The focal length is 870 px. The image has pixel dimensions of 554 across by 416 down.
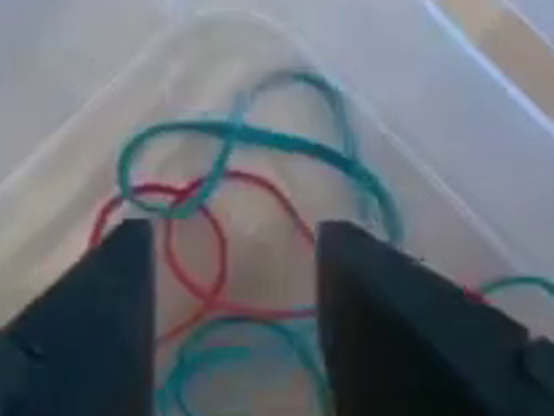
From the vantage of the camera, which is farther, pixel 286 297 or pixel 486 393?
pixel 286 297

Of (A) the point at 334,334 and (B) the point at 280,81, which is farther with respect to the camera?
(B) the point at 280,81

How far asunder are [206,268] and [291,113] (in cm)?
3.8

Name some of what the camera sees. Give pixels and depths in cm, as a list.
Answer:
- bin (550,89): 20.0 cm

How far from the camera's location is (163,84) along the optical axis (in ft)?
0.607

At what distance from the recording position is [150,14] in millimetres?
185

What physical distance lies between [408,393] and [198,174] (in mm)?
111

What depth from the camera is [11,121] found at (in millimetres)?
180

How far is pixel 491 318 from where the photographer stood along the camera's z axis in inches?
3.25

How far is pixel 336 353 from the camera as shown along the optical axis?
3.93 inches

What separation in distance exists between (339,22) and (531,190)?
0.180ft

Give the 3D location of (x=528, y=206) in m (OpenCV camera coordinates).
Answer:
(0.053, -0.001, 0.198)

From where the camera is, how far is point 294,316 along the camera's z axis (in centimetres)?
18.8

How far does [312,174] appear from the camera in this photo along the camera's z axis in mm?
189

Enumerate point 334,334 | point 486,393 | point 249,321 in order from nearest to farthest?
1. point 486,393
2. point 334,334
3. point 249,321

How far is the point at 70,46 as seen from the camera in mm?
182

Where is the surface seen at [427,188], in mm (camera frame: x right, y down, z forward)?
(31, -5, 194)

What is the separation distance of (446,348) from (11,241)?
0.125m
